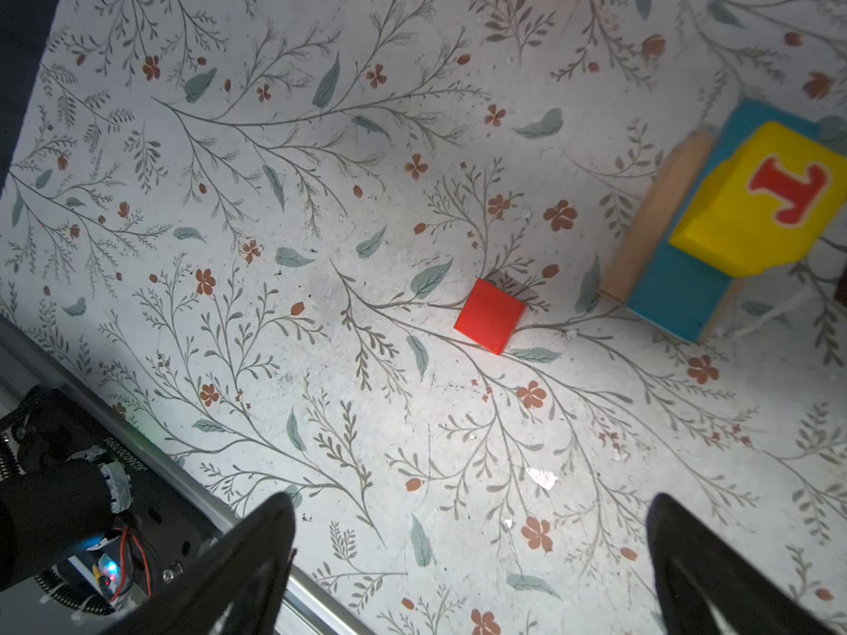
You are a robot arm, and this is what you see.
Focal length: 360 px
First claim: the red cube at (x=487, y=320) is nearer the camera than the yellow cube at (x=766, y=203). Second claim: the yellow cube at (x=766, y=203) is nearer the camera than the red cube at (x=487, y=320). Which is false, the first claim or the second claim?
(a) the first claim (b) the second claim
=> (a)
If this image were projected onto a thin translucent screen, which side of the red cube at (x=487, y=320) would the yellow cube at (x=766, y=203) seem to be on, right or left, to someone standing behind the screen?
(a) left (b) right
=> (a)
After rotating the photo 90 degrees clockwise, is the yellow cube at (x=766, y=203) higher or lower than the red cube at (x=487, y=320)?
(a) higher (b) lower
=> (b)
